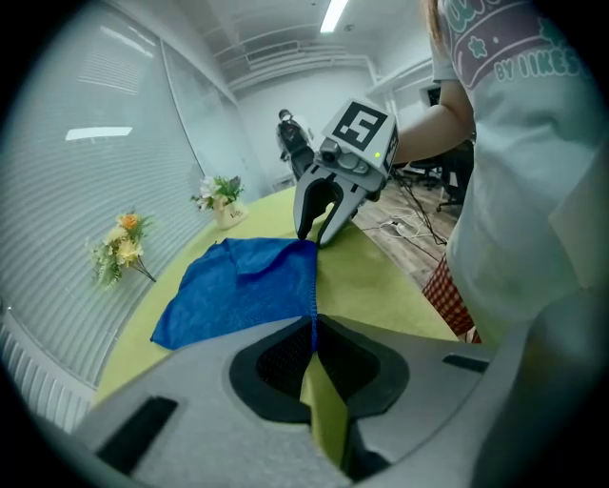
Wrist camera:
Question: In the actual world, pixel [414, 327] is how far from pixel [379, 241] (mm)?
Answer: About 1466 millimetres apart.

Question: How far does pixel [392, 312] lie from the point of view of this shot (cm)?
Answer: Maybe 11 centimetres.

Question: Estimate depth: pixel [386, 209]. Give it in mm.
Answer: I'd estimate 1865 millimetres.

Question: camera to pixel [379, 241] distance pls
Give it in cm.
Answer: Close to 141 centimetres.

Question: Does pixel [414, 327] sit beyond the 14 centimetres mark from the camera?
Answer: Nope.

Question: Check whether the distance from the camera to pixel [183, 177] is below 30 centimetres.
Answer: Nope.

